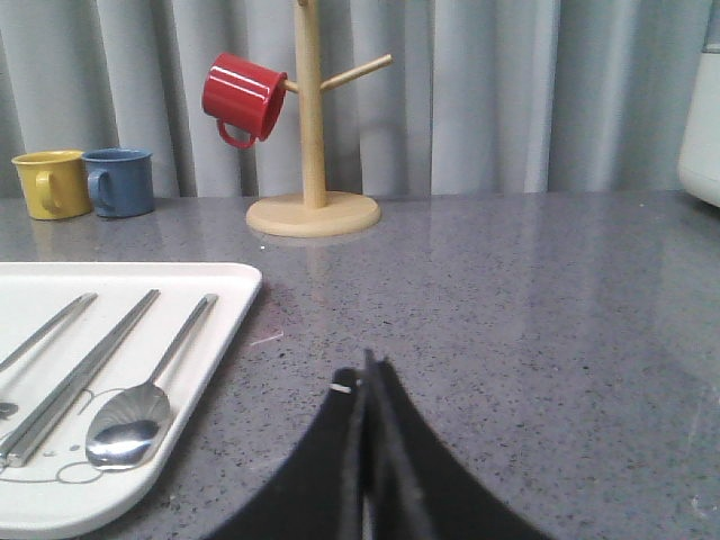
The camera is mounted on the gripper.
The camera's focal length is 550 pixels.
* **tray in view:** true
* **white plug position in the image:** not found
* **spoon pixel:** 134,425
